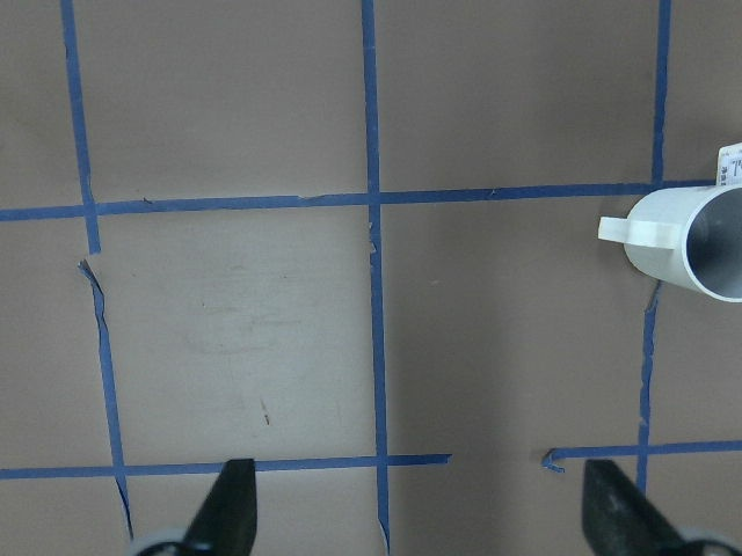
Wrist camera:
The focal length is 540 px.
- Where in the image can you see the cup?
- <684, 238>
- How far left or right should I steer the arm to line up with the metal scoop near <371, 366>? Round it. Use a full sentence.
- I don't see any metal scoop in this image.
